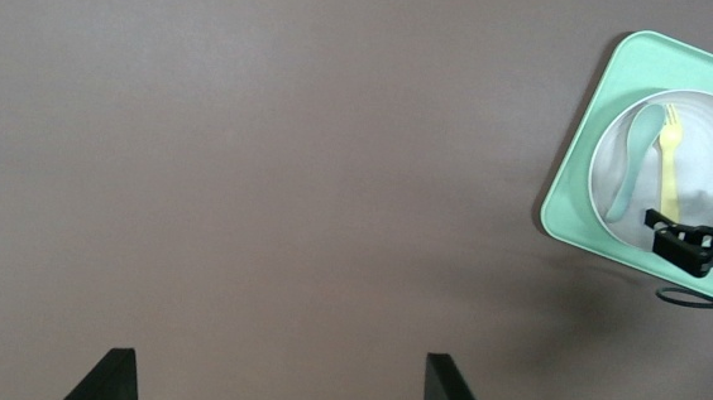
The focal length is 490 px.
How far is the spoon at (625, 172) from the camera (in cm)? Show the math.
Real size: about 14.9 cm
Opposite edges: (606, 219), (656, 103)
Size in the image = sqrt((656 - 606)^2 + (219 - 103)^2) = 126 px
Depth = focal length * real size / size in the image = 490 * 14.9 / 126 = 57.9 cm
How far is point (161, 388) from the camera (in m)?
0.670
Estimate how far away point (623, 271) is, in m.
0.629
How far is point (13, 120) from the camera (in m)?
0.614
